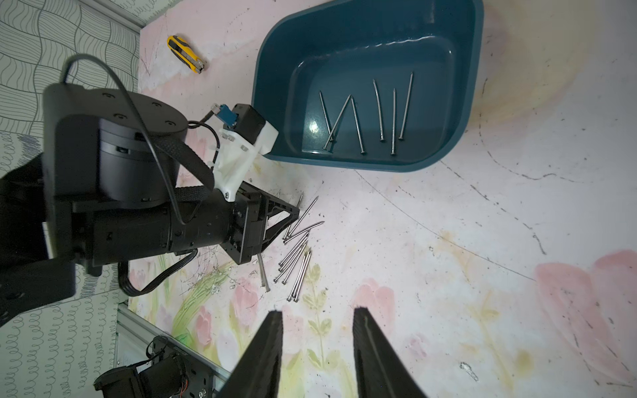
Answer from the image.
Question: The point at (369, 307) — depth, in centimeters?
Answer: 27.6 centimeters

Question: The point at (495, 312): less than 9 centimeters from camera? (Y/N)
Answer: N

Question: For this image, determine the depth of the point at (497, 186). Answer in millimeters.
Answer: 219 millimeters

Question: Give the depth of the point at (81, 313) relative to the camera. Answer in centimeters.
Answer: 55.4 centimeters

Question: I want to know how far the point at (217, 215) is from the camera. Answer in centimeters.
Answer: 22.3 centimeters

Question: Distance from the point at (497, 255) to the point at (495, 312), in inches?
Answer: 2.0 inches

